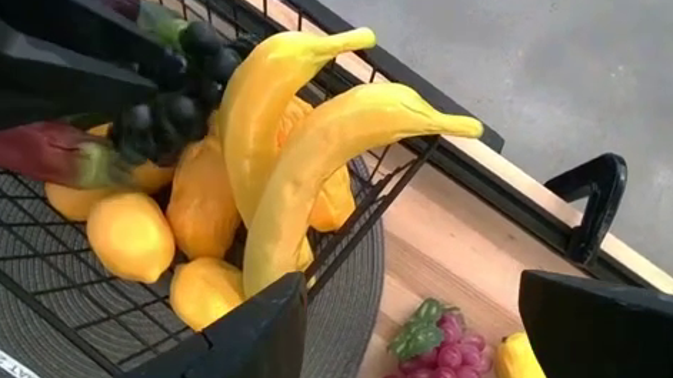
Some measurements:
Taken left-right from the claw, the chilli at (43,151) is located 8.6 inches to the left.
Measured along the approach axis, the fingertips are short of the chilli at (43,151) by 7.4 inches.
